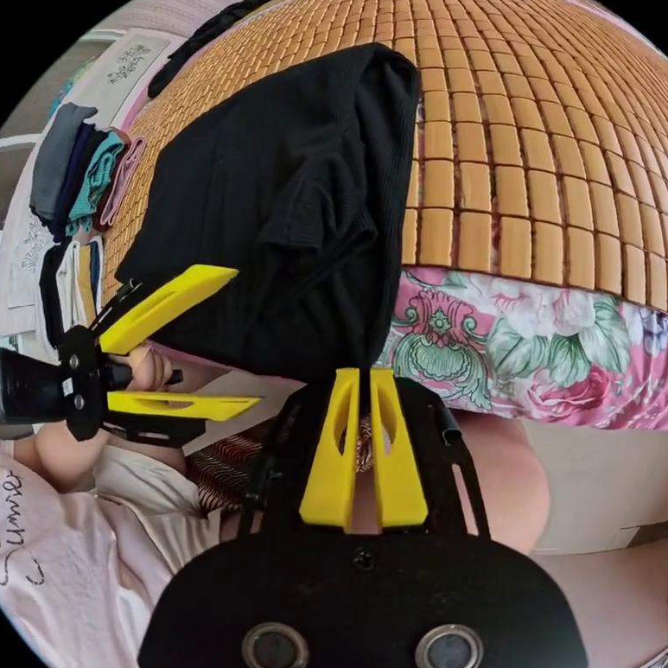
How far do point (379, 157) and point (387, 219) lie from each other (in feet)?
0.144

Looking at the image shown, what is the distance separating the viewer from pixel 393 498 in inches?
2.16

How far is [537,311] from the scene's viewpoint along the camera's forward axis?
112 mm

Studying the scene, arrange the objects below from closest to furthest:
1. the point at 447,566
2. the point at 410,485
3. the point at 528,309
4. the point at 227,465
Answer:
the point at 447,566 < the point at 410,485 < the point at 528,309 < the point at 227,465

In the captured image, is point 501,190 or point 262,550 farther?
point 501,190

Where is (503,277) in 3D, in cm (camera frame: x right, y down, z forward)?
(9.9, -3.7, 12.1)

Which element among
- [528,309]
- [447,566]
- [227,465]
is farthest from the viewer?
[227,465]

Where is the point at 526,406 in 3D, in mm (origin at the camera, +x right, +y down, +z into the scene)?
(129, 45, 125)

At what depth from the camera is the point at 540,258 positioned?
0.107 meters

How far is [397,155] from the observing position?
0.437 ft

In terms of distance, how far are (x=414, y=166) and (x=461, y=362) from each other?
135 mm

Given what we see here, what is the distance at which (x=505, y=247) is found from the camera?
11.7cm

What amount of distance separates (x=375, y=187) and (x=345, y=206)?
0.089 feet

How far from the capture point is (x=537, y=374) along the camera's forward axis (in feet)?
0.375

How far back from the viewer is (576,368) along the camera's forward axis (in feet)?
0.326

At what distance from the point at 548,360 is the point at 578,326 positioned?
0.098 ft

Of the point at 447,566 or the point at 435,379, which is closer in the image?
the point at 447,566

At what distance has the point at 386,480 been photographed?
0.060 metres

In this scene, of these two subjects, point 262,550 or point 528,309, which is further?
point 528,309

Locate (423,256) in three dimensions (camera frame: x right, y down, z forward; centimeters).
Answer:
(5.3, -4.9, 14.0)

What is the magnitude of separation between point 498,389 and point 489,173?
142 millimetres

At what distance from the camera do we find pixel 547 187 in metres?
0.100
